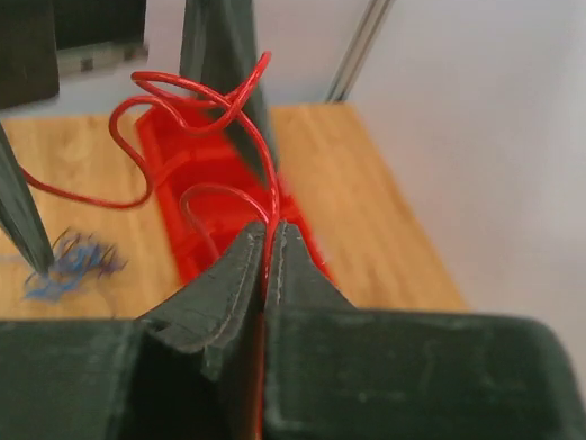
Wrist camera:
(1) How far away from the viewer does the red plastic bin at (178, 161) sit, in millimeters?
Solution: 682 mm
